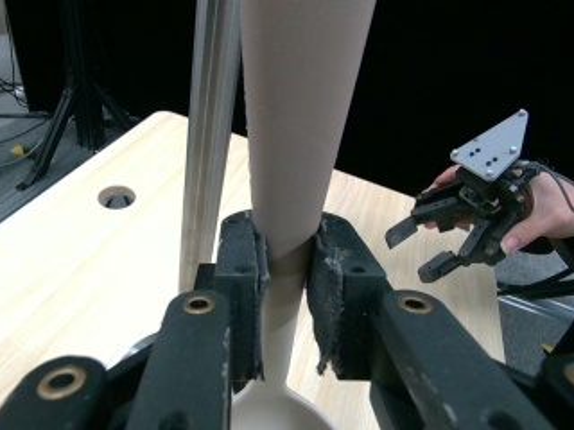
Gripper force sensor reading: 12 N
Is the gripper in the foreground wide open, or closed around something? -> Closed around a pale pole
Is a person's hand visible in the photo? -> Yes
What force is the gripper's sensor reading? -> 12 N
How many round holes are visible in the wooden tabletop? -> One
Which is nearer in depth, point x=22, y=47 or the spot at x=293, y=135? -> The spot at x=293, y=135.
